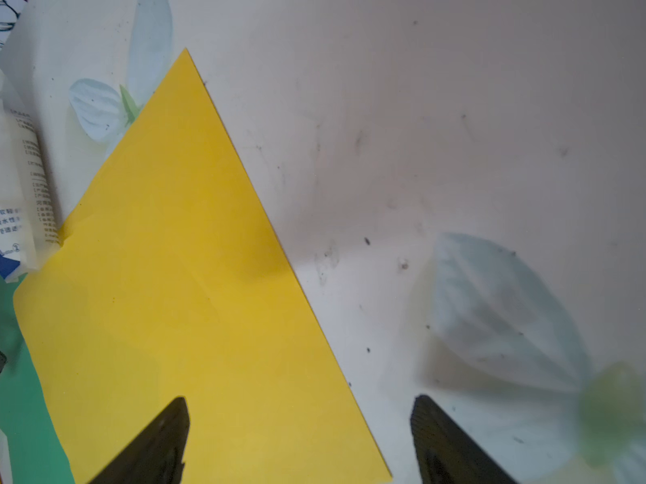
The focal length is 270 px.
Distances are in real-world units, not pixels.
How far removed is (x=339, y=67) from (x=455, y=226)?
0.077 metres

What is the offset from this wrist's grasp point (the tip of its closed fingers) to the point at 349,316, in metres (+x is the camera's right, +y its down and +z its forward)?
(0.019, -0.022, 0.032)

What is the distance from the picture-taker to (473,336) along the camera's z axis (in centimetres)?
10.7

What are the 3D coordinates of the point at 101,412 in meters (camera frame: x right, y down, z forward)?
(-0.192, 0.138, 0.215)

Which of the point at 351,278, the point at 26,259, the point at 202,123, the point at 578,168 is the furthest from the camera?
the point at 26,259

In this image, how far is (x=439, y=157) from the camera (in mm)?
107

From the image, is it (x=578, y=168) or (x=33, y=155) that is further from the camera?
(x=33, y=155)

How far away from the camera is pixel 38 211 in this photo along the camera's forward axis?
192 millimetres

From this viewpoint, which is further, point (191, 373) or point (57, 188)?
point (57, 188)

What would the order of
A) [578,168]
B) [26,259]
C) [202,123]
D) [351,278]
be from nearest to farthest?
[578,168] → [351,278] → [202,123] → [26,259]

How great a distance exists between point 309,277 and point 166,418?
7.6cm

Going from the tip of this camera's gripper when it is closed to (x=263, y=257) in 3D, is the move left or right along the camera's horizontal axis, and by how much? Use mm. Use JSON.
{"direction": "left", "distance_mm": 24}

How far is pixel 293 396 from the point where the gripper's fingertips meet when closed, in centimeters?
5.2

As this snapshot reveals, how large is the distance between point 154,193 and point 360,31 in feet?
0.467

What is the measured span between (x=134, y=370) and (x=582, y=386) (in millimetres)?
252

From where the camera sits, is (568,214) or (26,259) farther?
(26,259)

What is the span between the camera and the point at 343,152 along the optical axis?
0.120m

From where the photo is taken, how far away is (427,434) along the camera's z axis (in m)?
0.084

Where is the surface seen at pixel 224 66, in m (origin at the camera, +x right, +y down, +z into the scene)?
(-0.051, -0.084, 0.139)

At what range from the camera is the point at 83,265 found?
20.3 centimetres

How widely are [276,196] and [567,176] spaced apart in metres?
0.109

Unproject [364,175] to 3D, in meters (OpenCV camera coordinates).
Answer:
(0.017, -0.026, 0.118)

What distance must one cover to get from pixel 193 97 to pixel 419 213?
0.133 metres

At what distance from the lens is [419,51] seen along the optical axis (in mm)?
107

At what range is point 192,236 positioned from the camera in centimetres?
15.7

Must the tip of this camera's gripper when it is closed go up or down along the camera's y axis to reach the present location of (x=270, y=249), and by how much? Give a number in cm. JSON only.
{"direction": "up", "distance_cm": 5.0}

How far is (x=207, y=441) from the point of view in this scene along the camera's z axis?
0.549ft
